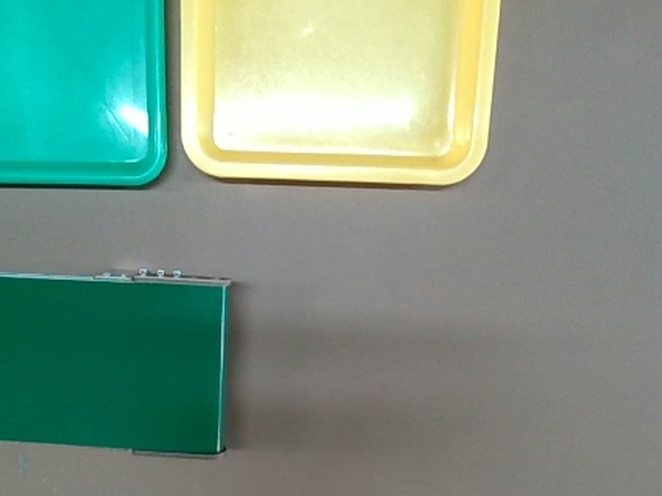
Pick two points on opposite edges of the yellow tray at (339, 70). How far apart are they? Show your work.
Real size ≈ 26.5 cm
Edge pixels: (183, 71), (492, 71)
Size in pixels = 492 − 183 = 309 px
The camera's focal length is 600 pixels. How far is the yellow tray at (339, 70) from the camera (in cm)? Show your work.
Distance from the camera = focal length × real size ÷ size in pixels = 600 × 26.5 ÷ 309 = 51.5 cm
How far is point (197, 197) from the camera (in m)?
0.554
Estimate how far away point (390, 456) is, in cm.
60.0
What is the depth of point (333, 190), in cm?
55.0
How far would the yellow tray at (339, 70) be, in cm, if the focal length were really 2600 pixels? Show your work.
Distance from the camera = focal length × real size ÷ size in pixels = 2600 × 26.5 ÷ 309 = 223.0 cm
